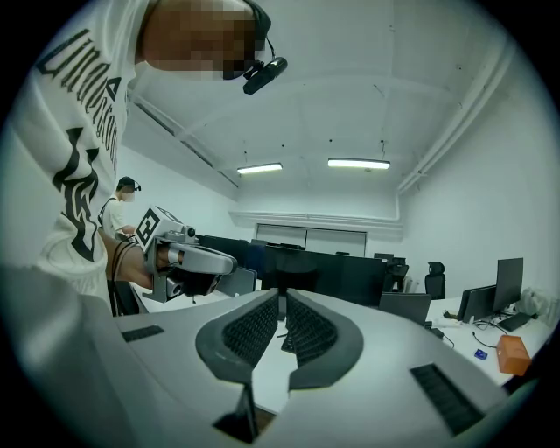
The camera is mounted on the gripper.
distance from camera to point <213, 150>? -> around 3.13 m
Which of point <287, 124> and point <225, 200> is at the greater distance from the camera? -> point <225, 200>
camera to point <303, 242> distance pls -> around 4.04 m
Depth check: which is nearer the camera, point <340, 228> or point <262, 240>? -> point <340, 228>
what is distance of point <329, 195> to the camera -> around 3.64 m
